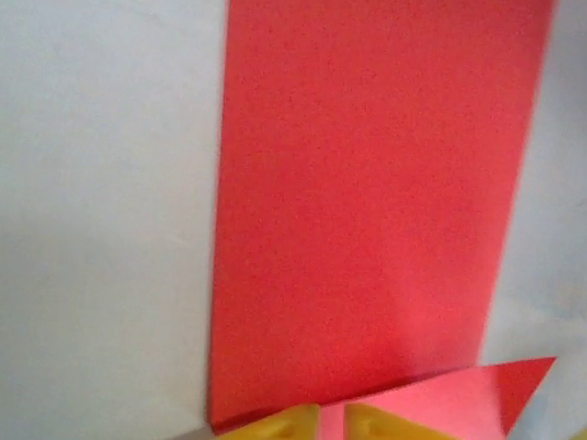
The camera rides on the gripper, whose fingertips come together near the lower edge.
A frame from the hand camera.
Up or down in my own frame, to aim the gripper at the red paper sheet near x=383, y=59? up
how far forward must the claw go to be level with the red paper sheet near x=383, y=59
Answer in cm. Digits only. 3.1
